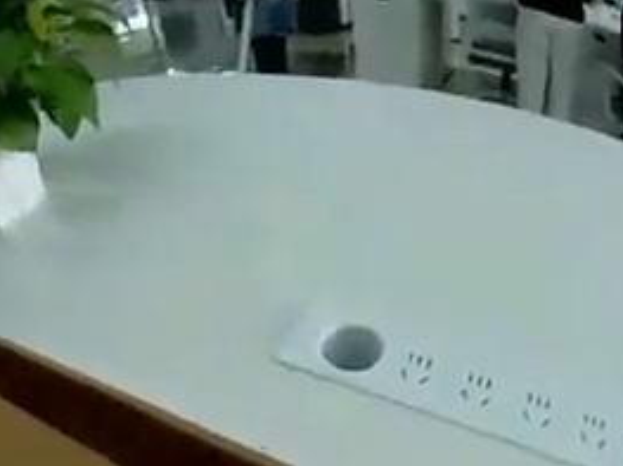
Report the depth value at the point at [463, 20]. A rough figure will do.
104 inches
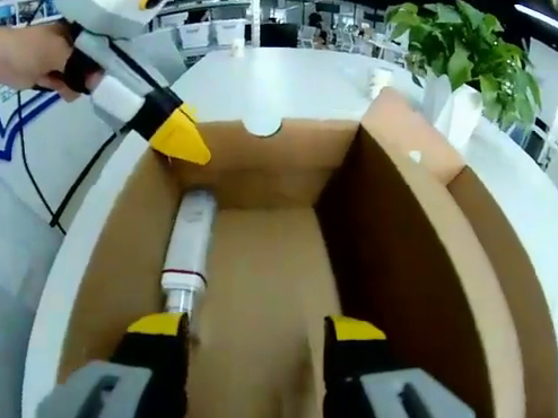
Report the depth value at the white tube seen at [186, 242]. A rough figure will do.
6 inches
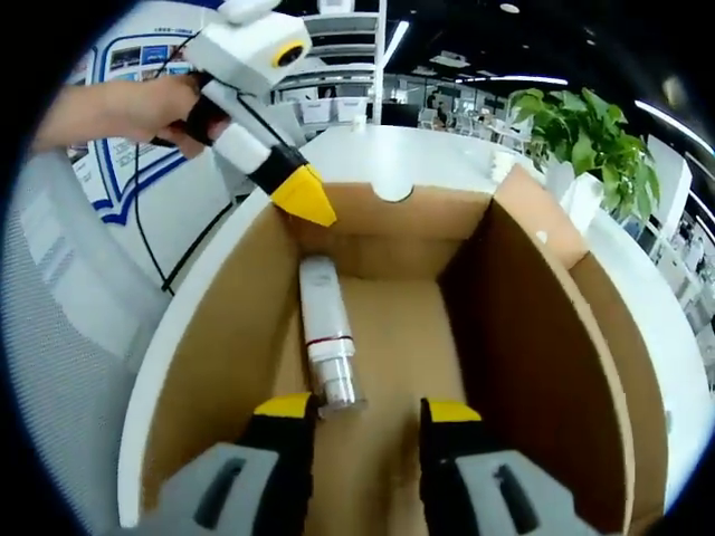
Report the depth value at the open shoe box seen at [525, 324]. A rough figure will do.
4 inches
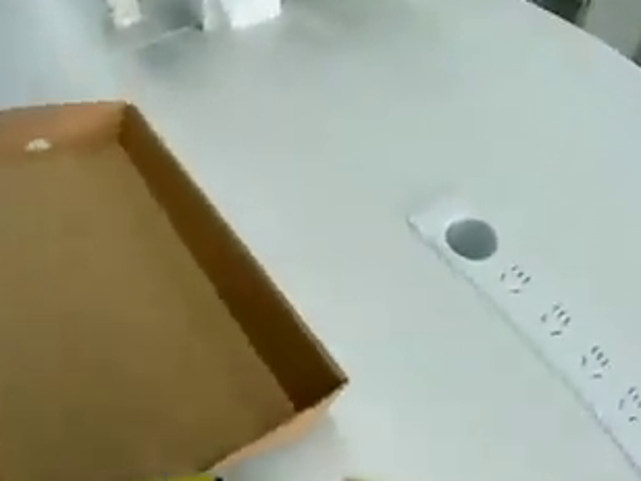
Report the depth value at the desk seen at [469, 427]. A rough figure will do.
9 inches
